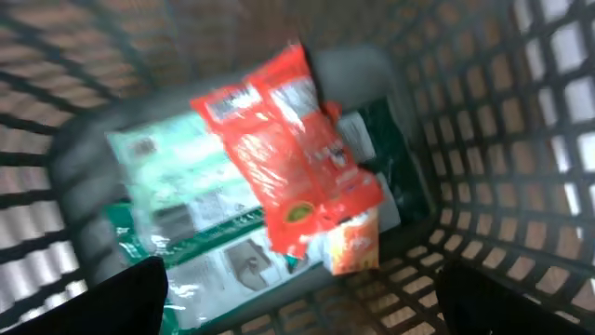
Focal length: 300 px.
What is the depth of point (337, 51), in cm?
31.5
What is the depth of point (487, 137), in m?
0.262
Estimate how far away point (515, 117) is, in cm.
23.4
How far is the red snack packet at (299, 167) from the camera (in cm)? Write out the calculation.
Physical size ≈ 15.8 cm
Opposite edges: (248, 75), (332, 228)
Size in the image = √((332 − 248)² + (228 − 75)²) = 175 px
Distance from the camera = focal length × physical size ÷ size in the image = 300 × 15.8 ÷ 175 = 27.1 cm
